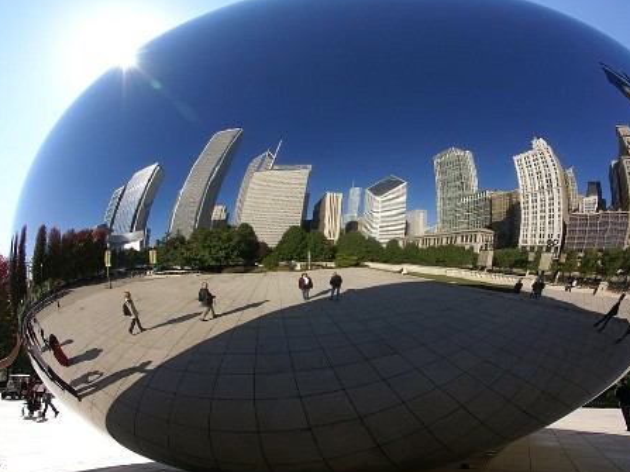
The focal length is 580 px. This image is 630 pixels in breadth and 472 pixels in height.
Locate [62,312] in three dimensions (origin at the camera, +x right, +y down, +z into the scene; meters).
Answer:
(-2.35, 0.71, 5.44)

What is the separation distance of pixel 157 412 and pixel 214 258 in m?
1.46

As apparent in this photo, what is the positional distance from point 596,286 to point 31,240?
17.9ft

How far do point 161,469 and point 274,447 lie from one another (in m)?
3.38

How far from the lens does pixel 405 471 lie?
5426mm

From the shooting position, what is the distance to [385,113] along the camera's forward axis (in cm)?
469

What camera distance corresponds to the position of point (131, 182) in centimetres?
503

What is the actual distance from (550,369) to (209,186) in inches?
131

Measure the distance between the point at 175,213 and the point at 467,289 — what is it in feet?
8.02

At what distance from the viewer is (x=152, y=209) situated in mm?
4806

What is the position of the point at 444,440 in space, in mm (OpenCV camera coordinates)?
(1135, 1788, 5032)

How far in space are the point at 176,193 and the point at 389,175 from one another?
1739 mm

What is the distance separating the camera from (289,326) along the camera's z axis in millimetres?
4472

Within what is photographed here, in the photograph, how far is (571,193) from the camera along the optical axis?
4814 millimetres

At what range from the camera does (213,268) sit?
4657mm

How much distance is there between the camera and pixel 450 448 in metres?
5.20

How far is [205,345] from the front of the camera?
4.58 metres

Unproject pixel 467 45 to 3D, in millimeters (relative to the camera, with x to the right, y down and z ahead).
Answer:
(1360, -1700, 5128)
